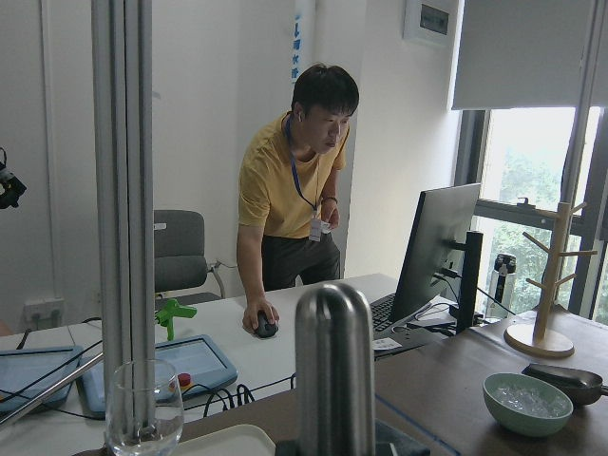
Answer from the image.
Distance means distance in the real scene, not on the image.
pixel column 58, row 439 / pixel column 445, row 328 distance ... 0.982 m
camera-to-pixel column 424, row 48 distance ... 2.620 m
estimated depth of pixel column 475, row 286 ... 1.179 m
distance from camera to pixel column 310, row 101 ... 1.294 m
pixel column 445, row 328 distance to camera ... 1.277 m
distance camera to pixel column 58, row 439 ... 0.774 m
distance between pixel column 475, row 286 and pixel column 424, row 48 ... 1.909 m
